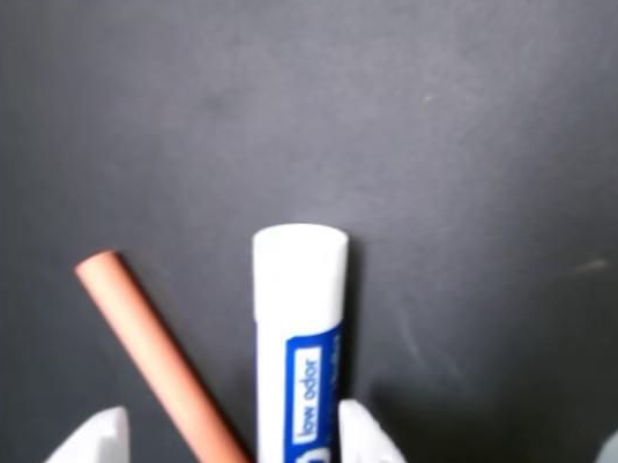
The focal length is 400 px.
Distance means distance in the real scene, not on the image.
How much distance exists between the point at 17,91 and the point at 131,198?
0.151 ft

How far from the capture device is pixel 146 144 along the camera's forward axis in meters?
0.100

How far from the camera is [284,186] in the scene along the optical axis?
0.089 metres

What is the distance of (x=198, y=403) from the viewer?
0.105 m

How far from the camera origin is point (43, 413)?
14.1 cm

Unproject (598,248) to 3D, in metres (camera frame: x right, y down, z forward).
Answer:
(0.052, 0.003, 0.071)

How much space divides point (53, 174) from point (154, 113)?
41 millimetres

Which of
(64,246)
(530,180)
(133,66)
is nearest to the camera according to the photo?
(530,180)

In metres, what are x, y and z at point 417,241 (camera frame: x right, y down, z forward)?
(0.022, 0.002, 0.081)

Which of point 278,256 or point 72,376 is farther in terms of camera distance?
point 72,376

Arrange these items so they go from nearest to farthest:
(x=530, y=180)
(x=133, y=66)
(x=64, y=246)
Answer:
(x=530, y=180) < (x=133, y=66) < (x=64, y=246)

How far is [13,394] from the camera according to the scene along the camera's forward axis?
0.478 ft

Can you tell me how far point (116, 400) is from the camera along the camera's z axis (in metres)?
0.128

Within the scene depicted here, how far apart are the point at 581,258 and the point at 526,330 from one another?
0.017 metres

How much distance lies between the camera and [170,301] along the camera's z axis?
0.109m

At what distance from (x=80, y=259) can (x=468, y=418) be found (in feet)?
0.367

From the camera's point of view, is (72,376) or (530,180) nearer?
(530,180)

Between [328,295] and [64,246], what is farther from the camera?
[64,246]

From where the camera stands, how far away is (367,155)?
3.18 inches

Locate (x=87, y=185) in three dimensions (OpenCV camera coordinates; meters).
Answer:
(-0.061, -0.013, 0.111)

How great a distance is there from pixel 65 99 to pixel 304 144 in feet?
0.225

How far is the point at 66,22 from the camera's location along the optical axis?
0.332 feet

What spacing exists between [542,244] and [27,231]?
139 millimetres
